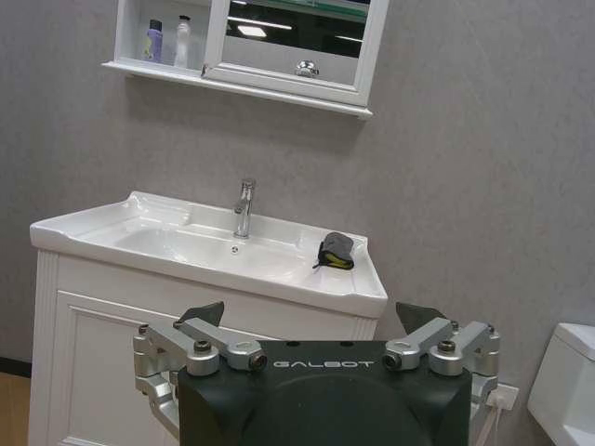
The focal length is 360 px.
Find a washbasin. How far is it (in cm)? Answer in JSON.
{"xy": [174, 237], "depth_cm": 110.4}
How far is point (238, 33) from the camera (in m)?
1.030
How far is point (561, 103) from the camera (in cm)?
106.8
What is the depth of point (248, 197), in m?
1.114
